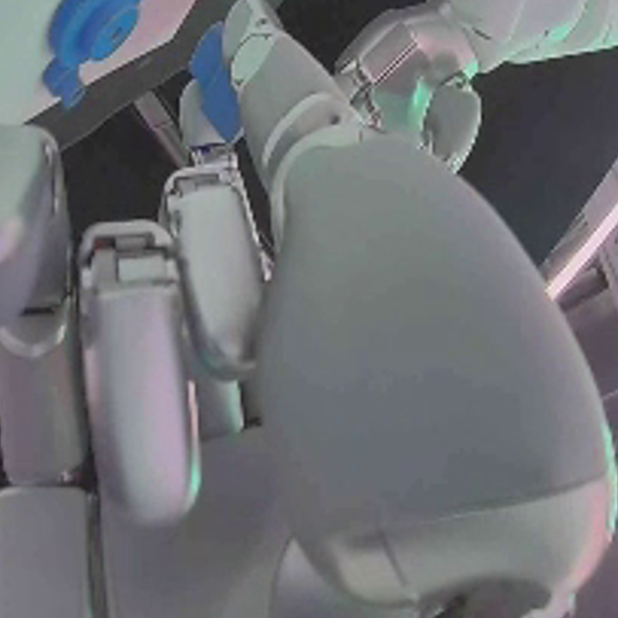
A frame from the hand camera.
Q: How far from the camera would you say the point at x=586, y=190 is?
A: 47.3 in
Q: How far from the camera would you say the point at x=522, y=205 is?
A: 47.6 in
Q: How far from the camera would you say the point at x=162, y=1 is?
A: 10.0 in
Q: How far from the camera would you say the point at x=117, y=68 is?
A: 11.6 in
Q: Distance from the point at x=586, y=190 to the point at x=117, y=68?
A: 56.8 in
